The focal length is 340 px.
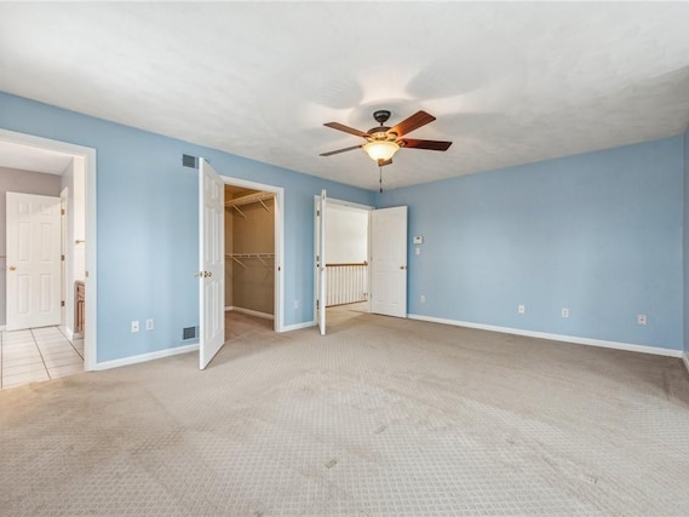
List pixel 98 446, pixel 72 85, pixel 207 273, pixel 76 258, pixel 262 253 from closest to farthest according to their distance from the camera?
pixel 98 446 < pixel 72 85 < pixel 207 273 < pixel 76 258 < pixel 262 253

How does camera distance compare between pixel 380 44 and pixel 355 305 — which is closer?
pixel 380 44

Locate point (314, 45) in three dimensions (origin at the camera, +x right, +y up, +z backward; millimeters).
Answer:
(-192, 1320, -2104)

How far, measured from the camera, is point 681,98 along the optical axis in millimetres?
2937

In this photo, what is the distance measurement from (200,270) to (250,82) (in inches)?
69.1

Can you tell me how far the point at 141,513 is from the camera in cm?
142

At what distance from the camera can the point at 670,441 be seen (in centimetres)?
211

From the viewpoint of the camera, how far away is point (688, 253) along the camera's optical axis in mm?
3513

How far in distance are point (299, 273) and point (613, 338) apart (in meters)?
4.10

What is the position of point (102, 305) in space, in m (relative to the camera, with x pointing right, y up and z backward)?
(-2.32, -0.45, -3.17)

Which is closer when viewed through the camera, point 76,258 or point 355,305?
point 76,258

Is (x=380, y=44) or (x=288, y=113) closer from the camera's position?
(x=380, y=44)

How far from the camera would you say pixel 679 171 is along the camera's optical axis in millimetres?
3894

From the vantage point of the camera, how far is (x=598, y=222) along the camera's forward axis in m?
4.37

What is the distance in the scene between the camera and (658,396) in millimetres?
2784

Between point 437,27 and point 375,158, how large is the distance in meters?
1.29

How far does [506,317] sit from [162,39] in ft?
16.7

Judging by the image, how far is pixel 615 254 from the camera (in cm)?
426

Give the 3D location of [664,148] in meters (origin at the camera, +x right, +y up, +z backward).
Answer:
(3.56, 1.23, -3.96)

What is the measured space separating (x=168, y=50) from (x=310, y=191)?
327cm

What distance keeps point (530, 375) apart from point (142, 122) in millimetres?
4391

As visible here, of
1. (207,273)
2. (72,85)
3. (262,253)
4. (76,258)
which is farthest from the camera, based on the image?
(262,253)

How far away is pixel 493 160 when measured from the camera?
4.68 meters
